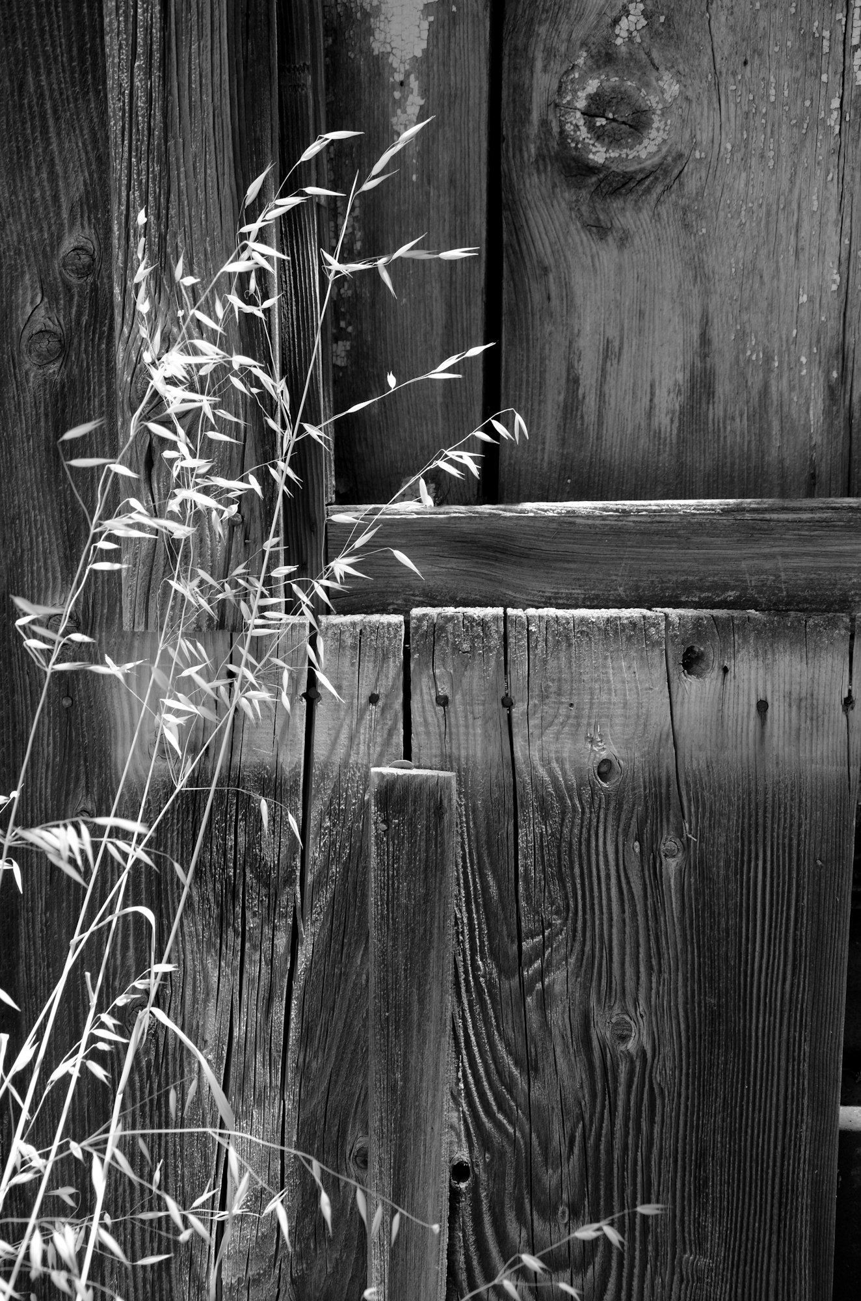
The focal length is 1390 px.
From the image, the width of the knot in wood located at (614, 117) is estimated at 60 millimetres.
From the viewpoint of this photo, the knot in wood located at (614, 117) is 723 millimetres away.
